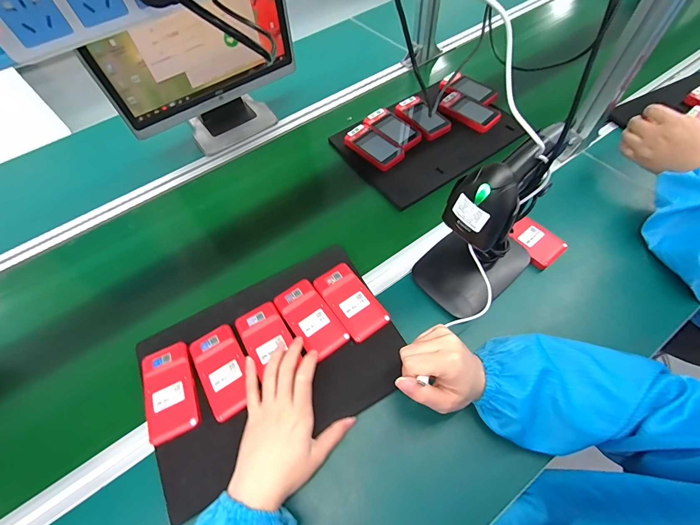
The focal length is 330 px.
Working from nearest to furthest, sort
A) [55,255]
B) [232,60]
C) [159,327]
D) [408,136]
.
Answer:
[232,60], [408,136], [55,255], [159,327]

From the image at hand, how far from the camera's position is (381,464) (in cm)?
40.4

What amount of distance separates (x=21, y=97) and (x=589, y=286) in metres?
2.52

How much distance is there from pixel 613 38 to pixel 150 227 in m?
2.55

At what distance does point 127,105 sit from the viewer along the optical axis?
2.038 ft

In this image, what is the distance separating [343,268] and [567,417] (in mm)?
336

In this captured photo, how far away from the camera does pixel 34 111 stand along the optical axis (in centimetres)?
173.8

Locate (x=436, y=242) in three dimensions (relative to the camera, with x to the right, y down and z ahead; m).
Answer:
(0.139, -0.032, 0.530)

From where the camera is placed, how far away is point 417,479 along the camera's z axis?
1.303 ft

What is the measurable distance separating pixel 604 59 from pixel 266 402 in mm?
739

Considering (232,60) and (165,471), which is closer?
(165,471)

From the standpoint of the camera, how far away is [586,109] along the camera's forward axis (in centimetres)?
60.0

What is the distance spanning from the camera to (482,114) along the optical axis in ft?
2.37

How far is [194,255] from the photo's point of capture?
8.228 ft

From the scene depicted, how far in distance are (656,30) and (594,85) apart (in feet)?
0.34

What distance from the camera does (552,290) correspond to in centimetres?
51.7

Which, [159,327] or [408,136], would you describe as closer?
[408,136]

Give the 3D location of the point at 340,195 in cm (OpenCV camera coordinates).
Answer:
(-3.2, -21.9, 108.3)

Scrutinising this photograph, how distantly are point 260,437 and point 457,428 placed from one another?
0.786 feet

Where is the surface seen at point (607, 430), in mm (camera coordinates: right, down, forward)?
(275, 180, 353)

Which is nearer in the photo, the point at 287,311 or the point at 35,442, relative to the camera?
the point at 287,311

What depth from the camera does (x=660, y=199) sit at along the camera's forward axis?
1.660 feet

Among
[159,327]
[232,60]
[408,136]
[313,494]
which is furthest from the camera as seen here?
[159,327]
